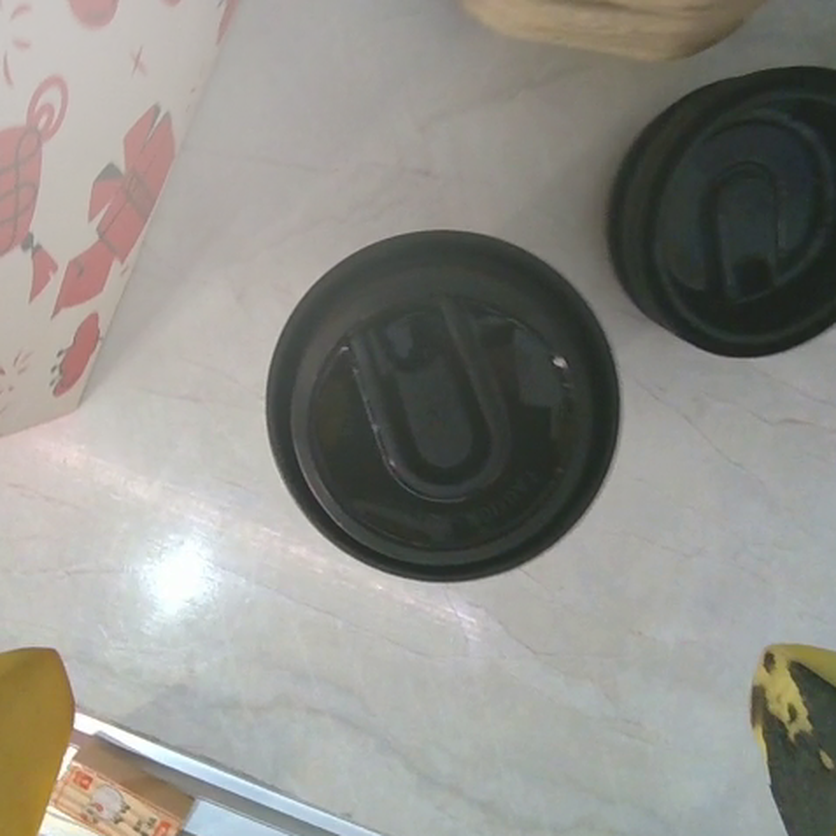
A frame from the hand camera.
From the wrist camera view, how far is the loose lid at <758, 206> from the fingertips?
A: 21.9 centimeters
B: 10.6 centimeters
A
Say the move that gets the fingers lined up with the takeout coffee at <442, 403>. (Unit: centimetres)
0.8 centimeters to the right, 0.6 centimeters up
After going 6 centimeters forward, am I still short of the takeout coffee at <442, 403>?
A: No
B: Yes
B
